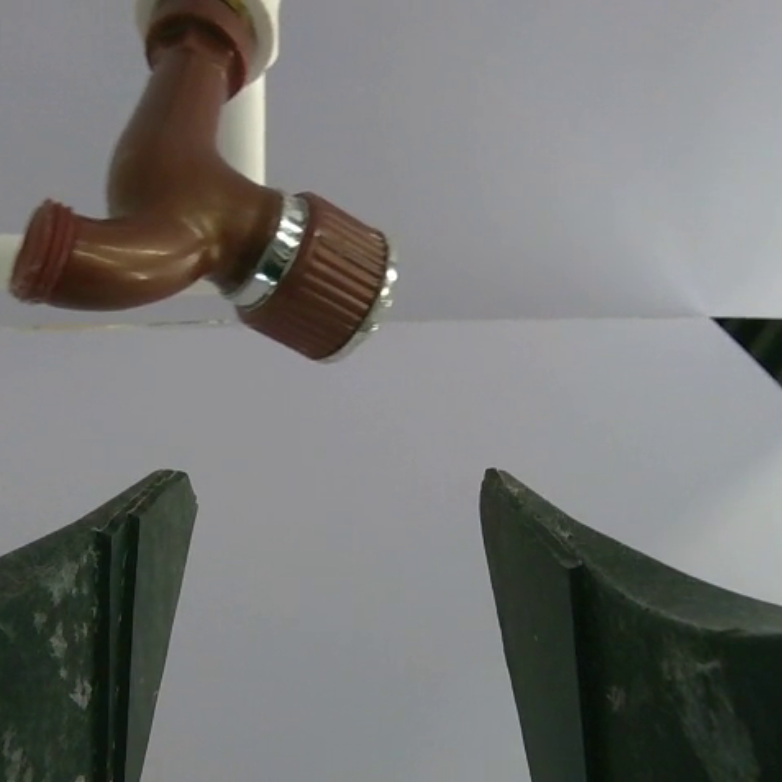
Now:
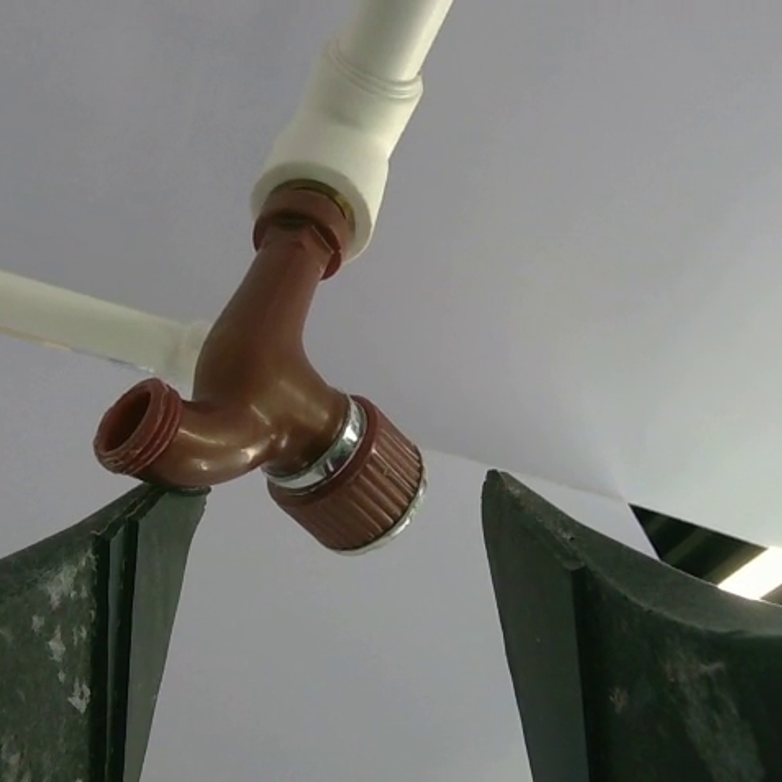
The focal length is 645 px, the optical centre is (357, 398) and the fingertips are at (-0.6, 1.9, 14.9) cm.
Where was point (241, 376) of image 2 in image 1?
[152, 188]
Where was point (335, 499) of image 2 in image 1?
[294, 297]
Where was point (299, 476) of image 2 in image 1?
[248, 283]
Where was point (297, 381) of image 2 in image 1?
[217, 184]
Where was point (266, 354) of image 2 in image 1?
[175, 164]
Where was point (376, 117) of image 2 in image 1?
out of view
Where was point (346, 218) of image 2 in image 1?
[239, 15]
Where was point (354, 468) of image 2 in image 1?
[304, 257]
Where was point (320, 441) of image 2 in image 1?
[256, 240]
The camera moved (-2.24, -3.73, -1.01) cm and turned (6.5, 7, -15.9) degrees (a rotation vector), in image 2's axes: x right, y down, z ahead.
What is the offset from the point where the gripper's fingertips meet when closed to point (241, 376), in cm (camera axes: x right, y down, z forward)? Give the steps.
In image 1: (152, 188)
Lens distortion: small
Without the rotation = (152, 188) rotated by (-6.5, -7, 15.9) degrees = (128, 200)
Shift in y = 200 - 376 = -176 px
Pixels from centre = 200 - 398 = -198 px
Depth = (focal length × move down - pixels from centre × move ahead) / shift = (645 × (-3.73) - (-198) × (-1.01)) / (-176) = (-2405.85 - 199.98) / (-176) = -2605.83 / (-176) = 14.8 cm
Right of the camera = (x - centre x) × depth / focal length = (241 - 357) × 14.8 / 645 = -2.7 cm
Down from the camera = (y - centre y) × depth / focal length = (376 - 398) × 14.8 / 645 = -0.5 cm
Offset = (right, down, depth) - fingertips = (-2.7, -0.5, 14.8) - (-0.6, 1.9, 14.9) = (-2.1, -2.4, -0.1) cm
Between the fingers? no
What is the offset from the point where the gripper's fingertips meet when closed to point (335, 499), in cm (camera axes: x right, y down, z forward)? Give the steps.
In image 1: (294, 297)
Lens distortion: small
Without the rotation = (294, 297) rotated by (-6.5, -7, 15.9) degrees = (236, 345)
Shift in y = 345 - 499 = -154 px
Pixels from centre = 345 - 398 = -53 px
Depth = (focal length × move down - pixels from centre × move ahead) / shift = (645 × (-3.73) - (-53) × (-1.01)) / (-154) = (-2405.85 - 53.53) / (-154) = -2459.38 / (-154) = 16.0 cm
Right of the camera = (x - centre x) × depth / focal length = (335 - 357) × 16.0 / 645 = -0.5 cm
Down from the camera = (y - centre y) × depth / focal length = (499 - 398) × 16.0 / 645 = 2.5 cm
Offset = (right, down, depth) - fingertips = (-0.5, 2.5, 16.0) - (-0.6, 1.9, 14.9) = (0.1, 0.6, 1.1) cm
Between the fingers? maybe
